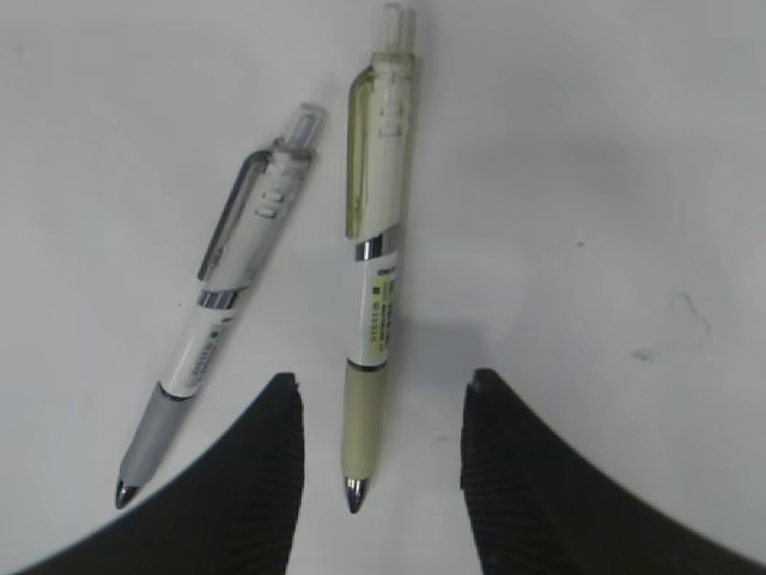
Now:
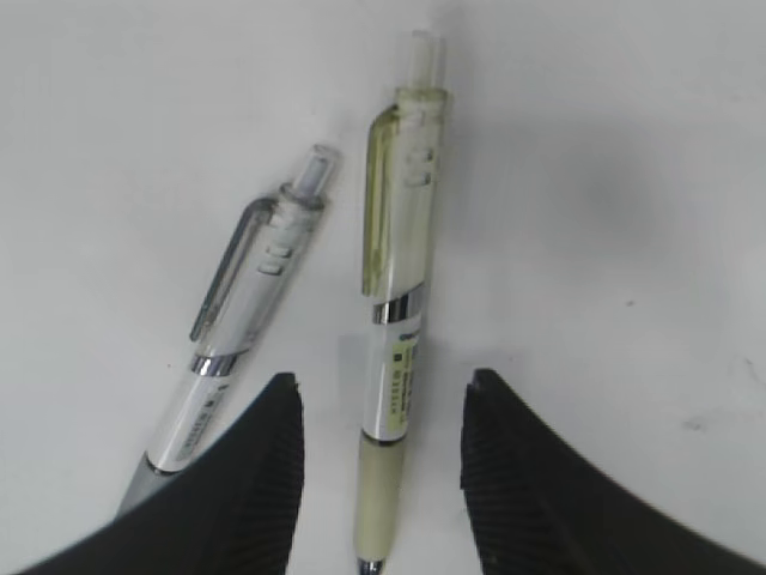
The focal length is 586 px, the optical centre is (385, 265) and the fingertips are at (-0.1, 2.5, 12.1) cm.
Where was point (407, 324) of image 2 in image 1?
[385, 261]
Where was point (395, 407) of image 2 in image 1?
[375, 336]
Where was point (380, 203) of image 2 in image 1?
[360, 153]
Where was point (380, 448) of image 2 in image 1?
[363, 373]
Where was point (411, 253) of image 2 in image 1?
[386, 196]
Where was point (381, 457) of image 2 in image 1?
[364, 381]
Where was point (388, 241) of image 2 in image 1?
[367, 187]
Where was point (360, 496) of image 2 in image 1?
[346, 418]
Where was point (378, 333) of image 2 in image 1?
[360, 269]
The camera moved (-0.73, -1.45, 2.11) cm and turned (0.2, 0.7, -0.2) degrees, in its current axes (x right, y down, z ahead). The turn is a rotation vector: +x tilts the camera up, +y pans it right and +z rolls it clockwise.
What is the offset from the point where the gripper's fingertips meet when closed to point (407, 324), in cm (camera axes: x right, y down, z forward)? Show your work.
In image 1: (385, 261)
Lens distortion: small
Corrected for the turn = (385, 261) rotated by (-0.2, -0.7, 0.2) degrees = (378, 263)
Disparity in y = 263 − 324 = -61 px
Pixels from centre = 263 − 265 = -2 px
Depth = (focal length × move down − pixels from centre × move ahead) ÷ disparity = (586 × (-1.45) − (-2) × 2.11) ÷ (-61) = (-849.7 − (-4.22)) ÷ (-61) = -845.48 ÷ (-61) = 13.9 cm
Right of the camera = (x − centre x) × depth ÷ focal length = (407 − 385) × 13.9 ÷ 586 = 0.5 cm
Down from the camera = (y − centre y) × depth ÷ focal length = (324 − 265) × 13.9 ÷ 586 = 1.4 cm
Offset = (right, down, depth) − fingertips = (0.5, 1.4, 13.9) − (-0.1, 2.5, 12.1) = (0.6, -1.1, 1.8) cm
Between the fingers? no
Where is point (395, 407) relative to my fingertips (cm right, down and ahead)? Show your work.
In image 1: (375, 336)
Lens distortion: small
Corrected for the turn = (375, 336) rotated by (-0.2, -0.7, 0.2) degrees = (368, 338)
Disparity in y = 338 − 407 = -69 px
Pixels from centre = 338 − 265 = 73 px
Depth = (focal length × move down − pixels from centre × move ahead) ÷ disparity = (586 × (-1.45) − 73 × 2.11) ÷ (-69) = (-849.7 − 154.03) ÷ (-69) = -1003.73 ÷ (-69) = 14.5 cm
Right of the camera = (x − centre x) × depth ÷ focal length = (395 − 385) × 14.5 ÷ 586 = 0.2 cm
Down from the camera = (y − centre y) × depth ÷ focal length = (407 − 265) × 14.5 ÷ 586 = 3.5 cm
Offset = (right, down, depth) − fingertips = (0.2, 3.5, 14.5) − (-0.1, 2.5, 12.1) = (0.3, 1.0, 2.4) cm
Between the fingers? no
